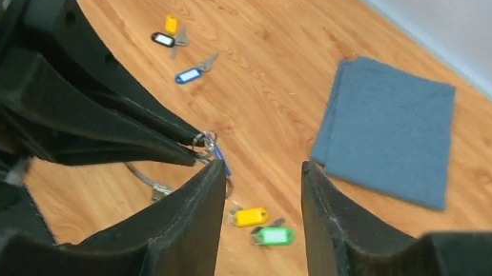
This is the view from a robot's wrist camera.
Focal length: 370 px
The side offset from the fingertips to the yellow-tagged key @ (251,216) works out to 31mm to the left.
The green-tagged key @ (275,235) is at a depth of 502mm.
Measured left/right from the fingertips, the green-tagged key @ (275,235) sits 2mm to the right.
